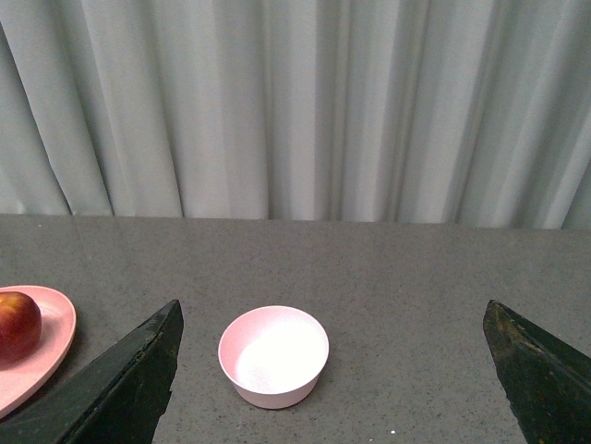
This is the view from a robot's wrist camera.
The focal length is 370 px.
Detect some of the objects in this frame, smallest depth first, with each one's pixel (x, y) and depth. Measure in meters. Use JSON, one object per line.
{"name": "pink plate", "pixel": [18, 381], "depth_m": 0.412}
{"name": "red apple", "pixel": [20, 317], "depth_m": 0.413}
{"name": "pink bowl", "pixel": [273, 357], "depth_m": 0.445}
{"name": "gray curtain", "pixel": [466, 112], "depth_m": 0.626}

